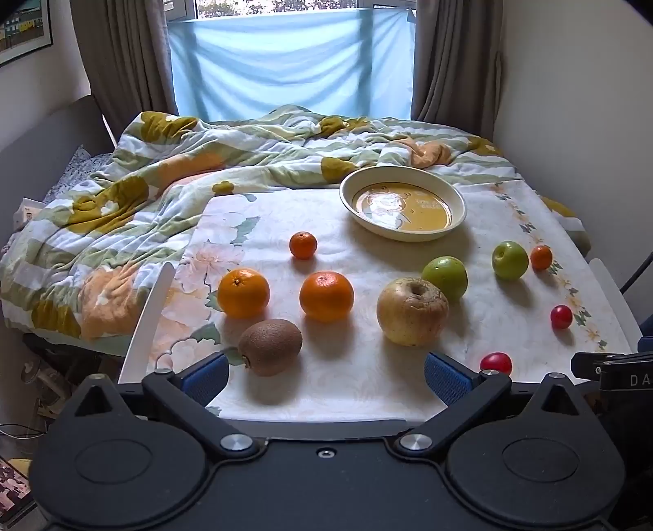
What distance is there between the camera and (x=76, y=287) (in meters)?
0.63

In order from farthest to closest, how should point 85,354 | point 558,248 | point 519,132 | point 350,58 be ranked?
1. point 350,58
2. point 519,132
3. point 85,354
4. point 558,248

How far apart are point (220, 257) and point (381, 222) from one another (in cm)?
23.6

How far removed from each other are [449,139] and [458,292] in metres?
1.02

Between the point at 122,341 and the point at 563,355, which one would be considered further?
the point at 122,341

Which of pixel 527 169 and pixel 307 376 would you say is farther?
pixel 527 169

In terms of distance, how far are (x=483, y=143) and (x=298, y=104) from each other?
971mm

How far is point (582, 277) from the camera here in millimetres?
358

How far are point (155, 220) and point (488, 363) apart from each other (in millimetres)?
906

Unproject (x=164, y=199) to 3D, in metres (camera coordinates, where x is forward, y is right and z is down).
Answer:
(0.840, -0.514, -0.272)

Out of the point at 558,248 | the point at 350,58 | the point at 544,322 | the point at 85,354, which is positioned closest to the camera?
the point at 544,322

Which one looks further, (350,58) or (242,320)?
(350,58)

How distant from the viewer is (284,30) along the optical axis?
1.12m

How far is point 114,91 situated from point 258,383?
1696 mm

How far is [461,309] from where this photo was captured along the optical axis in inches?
13.23

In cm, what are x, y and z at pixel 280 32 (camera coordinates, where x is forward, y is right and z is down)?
(112.9, -23.0, -127.0)

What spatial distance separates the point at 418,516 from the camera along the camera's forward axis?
4.0 centimetres

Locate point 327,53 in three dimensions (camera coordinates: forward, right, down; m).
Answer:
(1.235, 0.003, -1.190)

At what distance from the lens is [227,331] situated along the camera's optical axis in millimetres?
323

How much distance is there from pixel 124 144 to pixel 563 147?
1679 millimetres

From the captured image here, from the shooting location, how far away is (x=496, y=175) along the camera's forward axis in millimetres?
912

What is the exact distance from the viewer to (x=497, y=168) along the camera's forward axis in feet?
3.10

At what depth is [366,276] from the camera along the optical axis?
374 millimetres
